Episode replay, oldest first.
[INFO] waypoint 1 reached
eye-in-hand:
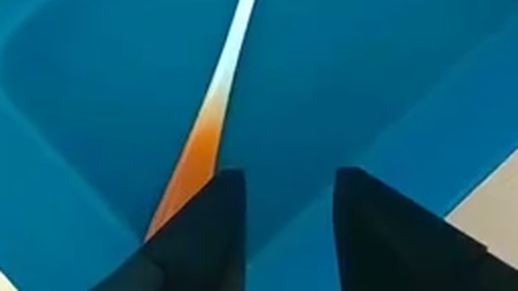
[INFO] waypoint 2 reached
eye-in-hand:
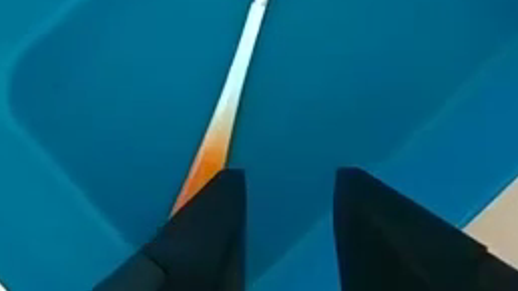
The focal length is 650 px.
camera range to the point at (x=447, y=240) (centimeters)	8
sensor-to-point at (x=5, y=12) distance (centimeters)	19
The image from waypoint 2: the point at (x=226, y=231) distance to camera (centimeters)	8
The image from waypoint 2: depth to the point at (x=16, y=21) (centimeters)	20
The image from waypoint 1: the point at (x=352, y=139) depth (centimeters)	21
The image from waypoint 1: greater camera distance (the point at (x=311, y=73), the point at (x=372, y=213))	point at (x=311, y=73)
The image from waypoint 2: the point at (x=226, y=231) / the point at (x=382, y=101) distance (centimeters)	14
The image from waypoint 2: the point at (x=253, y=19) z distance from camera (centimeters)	21
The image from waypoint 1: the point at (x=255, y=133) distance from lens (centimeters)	21
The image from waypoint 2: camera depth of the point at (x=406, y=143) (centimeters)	21
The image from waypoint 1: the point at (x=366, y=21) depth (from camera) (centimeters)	21
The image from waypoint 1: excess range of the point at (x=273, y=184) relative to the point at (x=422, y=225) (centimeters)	13
